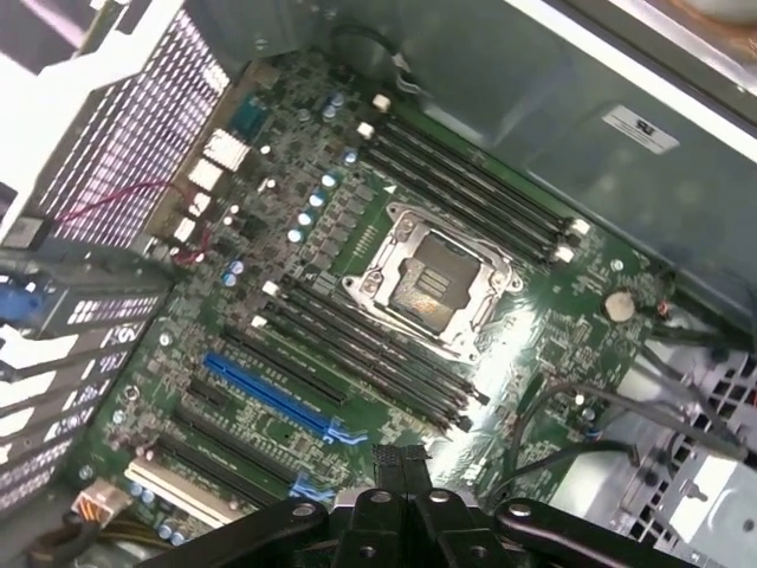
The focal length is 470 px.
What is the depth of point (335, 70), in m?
0.30
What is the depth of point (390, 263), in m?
0.30
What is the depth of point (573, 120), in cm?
22.2
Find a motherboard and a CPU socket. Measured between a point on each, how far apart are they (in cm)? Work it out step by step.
Motherboard: at (387, 290), depth ≈ 29.9 cm
CPU socket: at (434, 283), depth ≈ 30.6 cm
Gap across the image ≈ 3.1 cm
Depth gap = 30.6 - 29.9 = 0.7 cm
Straight-line distance = √(gap across the image² + depth gap²) = √(3.1² + 0.7²) = 3.2 cm
